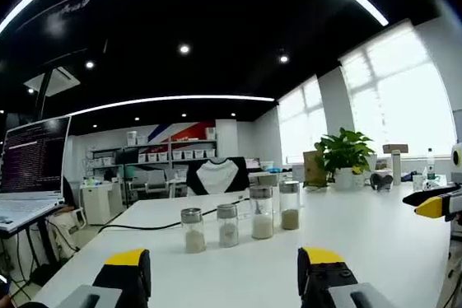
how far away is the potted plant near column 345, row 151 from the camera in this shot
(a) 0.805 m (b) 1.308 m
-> a
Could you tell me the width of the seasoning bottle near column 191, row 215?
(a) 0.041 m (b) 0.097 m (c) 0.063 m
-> a
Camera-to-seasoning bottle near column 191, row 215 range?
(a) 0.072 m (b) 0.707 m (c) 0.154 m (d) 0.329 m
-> d
